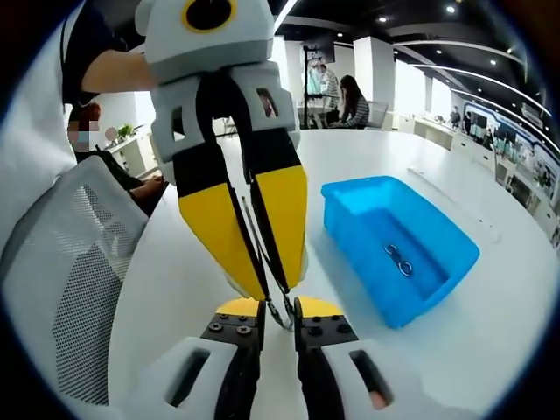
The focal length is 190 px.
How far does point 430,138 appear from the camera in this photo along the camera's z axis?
2140mm

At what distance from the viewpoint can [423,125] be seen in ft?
6.744

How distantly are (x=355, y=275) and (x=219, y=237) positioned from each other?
0.488 feet

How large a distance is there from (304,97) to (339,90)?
1.587 ft

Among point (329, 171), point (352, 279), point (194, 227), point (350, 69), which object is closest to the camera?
point (194, 227)

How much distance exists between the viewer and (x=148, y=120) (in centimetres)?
300.0

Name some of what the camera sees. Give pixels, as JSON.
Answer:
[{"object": "tweezers", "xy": [265, 258]}]

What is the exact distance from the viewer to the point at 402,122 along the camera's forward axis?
7.866 feet

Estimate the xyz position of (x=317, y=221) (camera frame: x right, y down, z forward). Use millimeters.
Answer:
(46, 10, 235)

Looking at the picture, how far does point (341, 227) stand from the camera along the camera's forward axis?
18.0 cm

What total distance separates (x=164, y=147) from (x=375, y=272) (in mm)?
165

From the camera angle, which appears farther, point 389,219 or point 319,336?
point 389,219

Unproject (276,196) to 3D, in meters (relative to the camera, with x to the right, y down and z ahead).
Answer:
(-0.002, -0.007, 0.070)

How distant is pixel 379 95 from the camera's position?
9.906 feet

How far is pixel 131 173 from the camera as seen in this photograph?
8.114 ft

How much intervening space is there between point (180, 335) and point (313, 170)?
13.76 inches

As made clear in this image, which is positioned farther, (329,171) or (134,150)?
(134,150)

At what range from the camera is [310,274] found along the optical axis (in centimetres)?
17.1
